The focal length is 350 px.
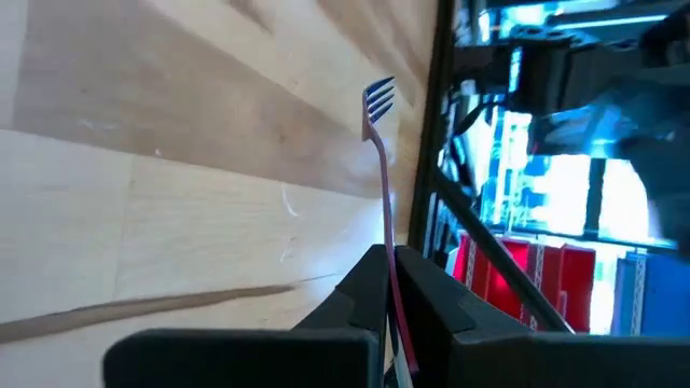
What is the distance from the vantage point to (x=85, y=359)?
100 millimetres

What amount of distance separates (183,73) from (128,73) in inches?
0.75

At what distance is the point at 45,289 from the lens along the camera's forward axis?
0.089m

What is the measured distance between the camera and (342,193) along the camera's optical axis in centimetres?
24.2

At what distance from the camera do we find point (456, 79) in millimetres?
411

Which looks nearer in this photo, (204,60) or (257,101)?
(204,60)

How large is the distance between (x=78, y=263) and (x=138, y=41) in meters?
0.066

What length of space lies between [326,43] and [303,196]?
8.7cm

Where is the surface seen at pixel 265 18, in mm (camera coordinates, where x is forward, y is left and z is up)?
(149, 36, 77)

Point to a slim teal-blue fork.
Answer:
[384,176]

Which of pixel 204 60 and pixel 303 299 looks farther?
pixel 303 299

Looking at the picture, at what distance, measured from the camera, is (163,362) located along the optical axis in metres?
0.037

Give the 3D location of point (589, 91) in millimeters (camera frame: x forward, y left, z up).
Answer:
(348, -242, 108)

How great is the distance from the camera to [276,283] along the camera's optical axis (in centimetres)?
18.3

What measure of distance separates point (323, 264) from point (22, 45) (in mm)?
180

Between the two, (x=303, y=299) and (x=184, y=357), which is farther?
(x=303, y=299)

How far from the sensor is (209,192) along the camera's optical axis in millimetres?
134

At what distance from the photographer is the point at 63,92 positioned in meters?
0.087
